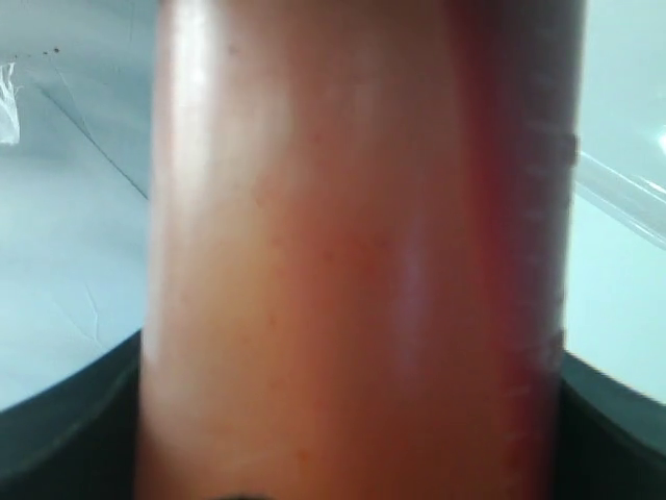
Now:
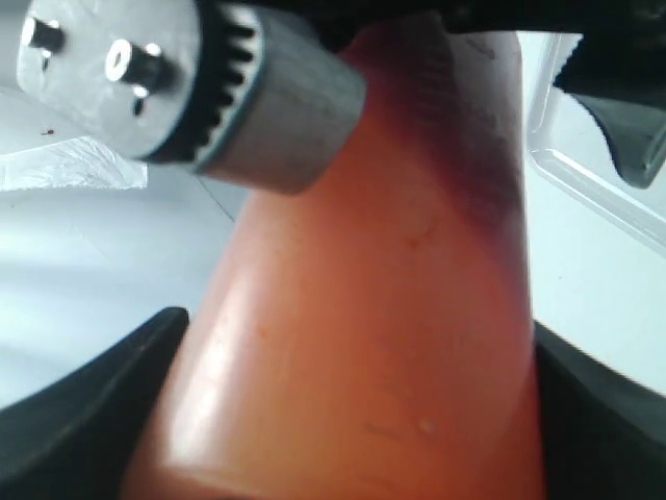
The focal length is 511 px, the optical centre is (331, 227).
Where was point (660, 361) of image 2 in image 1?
[573, 309]
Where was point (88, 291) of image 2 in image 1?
out of view
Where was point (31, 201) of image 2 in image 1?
out of view
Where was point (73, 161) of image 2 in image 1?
out of view
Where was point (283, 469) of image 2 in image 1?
out of view
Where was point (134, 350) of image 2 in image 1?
on the gripper
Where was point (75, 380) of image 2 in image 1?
on the gripper
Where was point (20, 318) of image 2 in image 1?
out of view
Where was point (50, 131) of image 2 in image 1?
out of view
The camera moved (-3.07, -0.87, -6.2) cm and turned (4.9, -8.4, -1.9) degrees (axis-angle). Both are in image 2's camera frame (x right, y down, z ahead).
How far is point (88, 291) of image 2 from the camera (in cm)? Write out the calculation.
Match in image 1: out of view, so can't triangulate
Depth by eye ≈ 93.0 cm
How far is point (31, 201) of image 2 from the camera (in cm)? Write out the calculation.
Match in image 1: out of view, so can't triangulate
Depth by eye ≈ 93.0 cm
